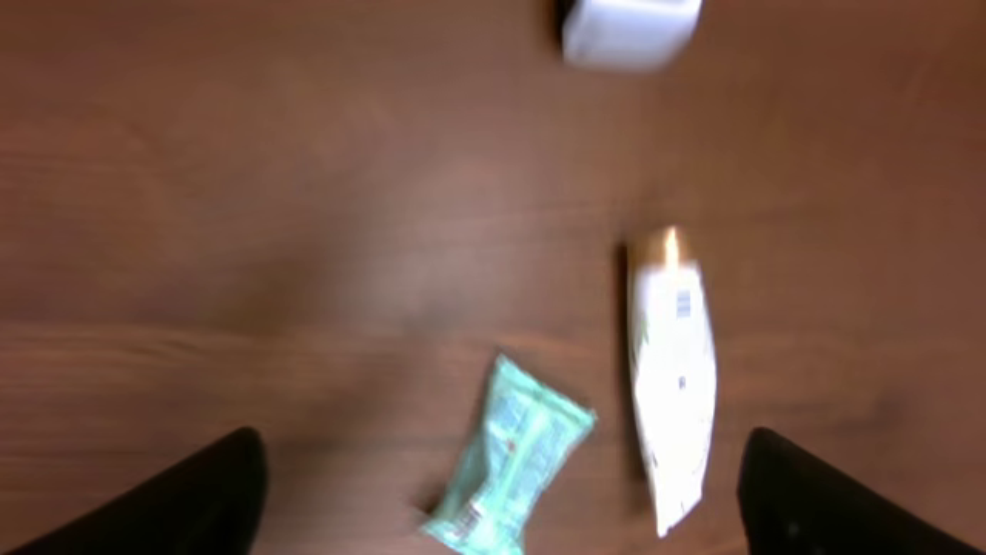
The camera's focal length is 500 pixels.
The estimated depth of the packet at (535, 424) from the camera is three hundred forty-eight millimetres.
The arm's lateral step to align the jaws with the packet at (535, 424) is twenty-eight millimetres to the right.
